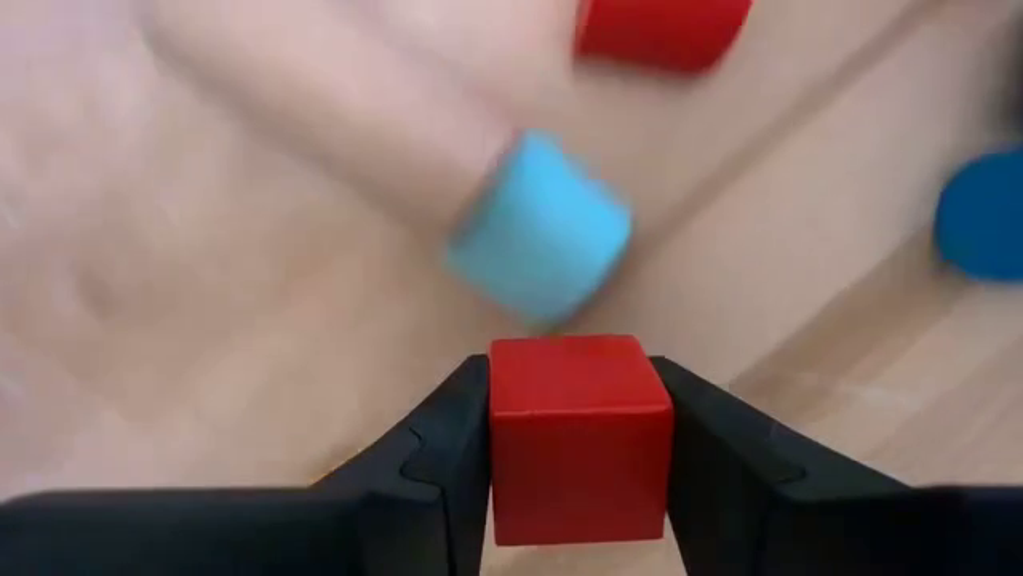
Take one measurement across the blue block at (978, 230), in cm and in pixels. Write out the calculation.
Actual size: about 2.9 cm
Endpoints: (978, 157), (978, 279)
Apparent size = 279 - 157 = 122 px
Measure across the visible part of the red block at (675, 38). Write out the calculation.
Actual size: about 3.1 cm
Endpoints: (576, 38), (736, 38)
Apparent size = 736 - 576 = 160 px
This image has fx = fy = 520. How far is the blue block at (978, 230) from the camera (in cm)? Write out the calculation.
Distance = focal length * actual size / apparent size = 520 * 2.9 / 122 = 12.4 cm
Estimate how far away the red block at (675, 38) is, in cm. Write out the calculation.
Distance = focal length * actual size / apparent size = 520 * 3.1 / 160 = 10.1 cm
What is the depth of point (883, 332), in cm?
13.7
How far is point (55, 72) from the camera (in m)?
0.10
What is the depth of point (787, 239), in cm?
12.7
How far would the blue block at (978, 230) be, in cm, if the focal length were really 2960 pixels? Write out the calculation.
Distance = focal length * actual size / apparent size = 2960 * 2.9 / 122 = 70.4 cm
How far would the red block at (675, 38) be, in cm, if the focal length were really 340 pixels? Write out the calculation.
Distance = focal length * actual size / apparent size = 340 * 3.1 / 160 = 6.6 cm
